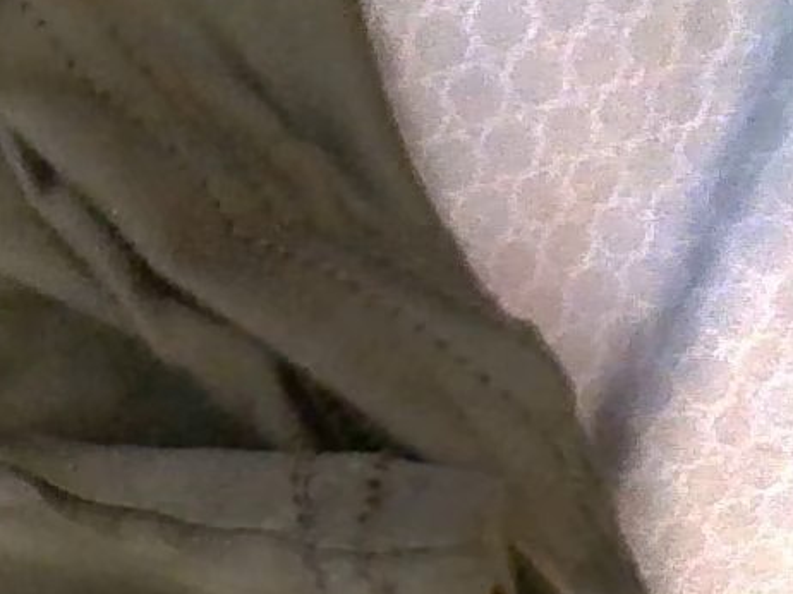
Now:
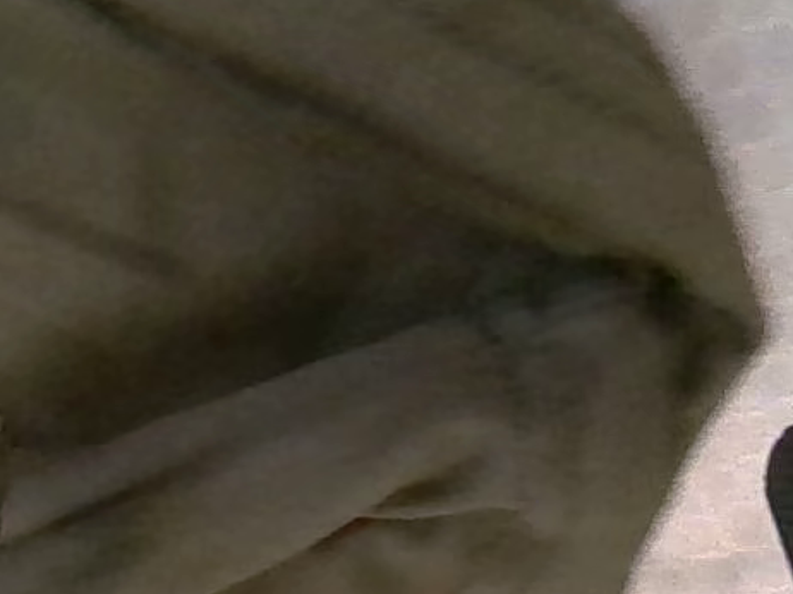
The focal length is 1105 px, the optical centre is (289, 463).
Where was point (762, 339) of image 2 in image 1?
out of view
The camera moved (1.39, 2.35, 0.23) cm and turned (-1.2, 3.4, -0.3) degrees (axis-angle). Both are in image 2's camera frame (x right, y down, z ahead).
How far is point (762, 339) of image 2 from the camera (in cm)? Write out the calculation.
Same point in image 1: out of view, so can't triangulate
Depth by eye ~ 16.1 cm
